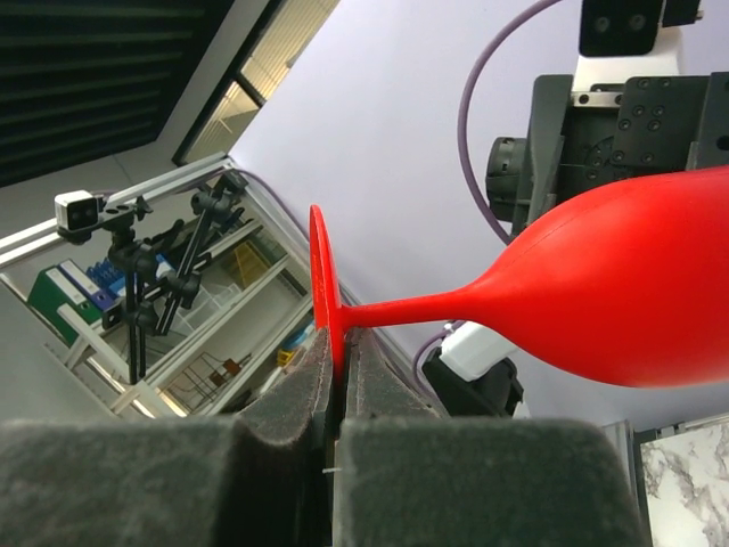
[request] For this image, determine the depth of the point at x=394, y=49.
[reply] around 0.7 metres
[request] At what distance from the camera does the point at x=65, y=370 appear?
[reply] around 2.1 metres
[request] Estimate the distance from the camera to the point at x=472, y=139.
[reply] around 0.7 metres
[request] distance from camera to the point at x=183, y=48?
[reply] around 2.7 metres
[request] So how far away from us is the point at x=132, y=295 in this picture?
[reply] around 0.7 metres
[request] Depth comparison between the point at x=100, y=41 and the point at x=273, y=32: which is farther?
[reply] the point at x=273, y=32
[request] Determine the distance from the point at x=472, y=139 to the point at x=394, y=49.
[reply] around 0.2 metres
